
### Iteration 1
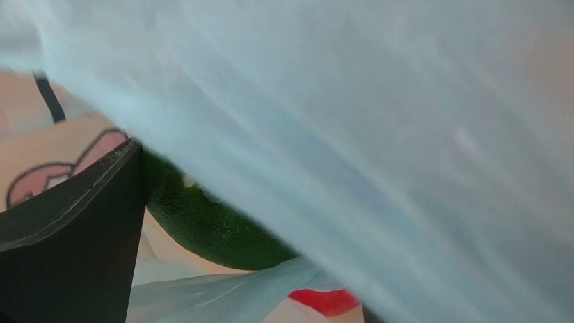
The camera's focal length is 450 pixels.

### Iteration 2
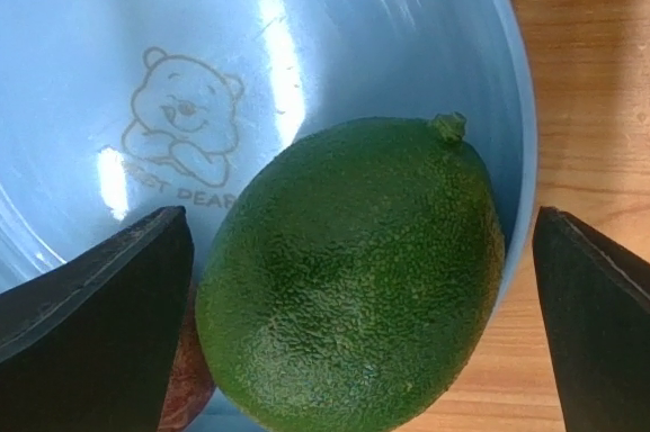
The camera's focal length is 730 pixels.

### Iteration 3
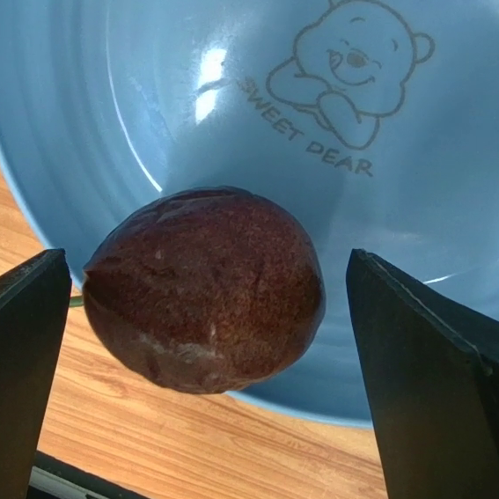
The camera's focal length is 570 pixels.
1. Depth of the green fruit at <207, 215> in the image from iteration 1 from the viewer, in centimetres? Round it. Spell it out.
Twelve centimetres.
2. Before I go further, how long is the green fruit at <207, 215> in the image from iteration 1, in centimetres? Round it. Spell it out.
Four centimetres.
